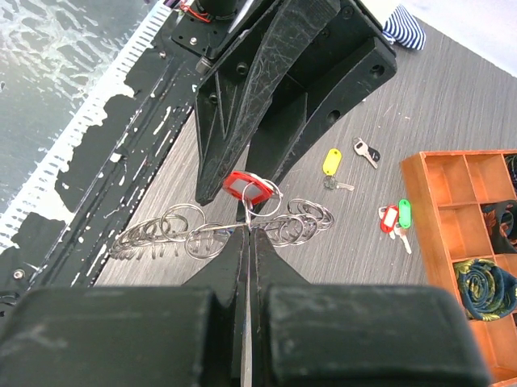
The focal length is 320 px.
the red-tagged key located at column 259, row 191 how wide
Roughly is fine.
13 millimeters.
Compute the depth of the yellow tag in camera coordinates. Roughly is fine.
507 millimeters.
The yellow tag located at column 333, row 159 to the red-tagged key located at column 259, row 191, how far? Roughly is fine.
356 millimeters.
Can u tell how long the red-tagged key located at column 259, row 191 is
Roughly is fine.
27 millimeters.
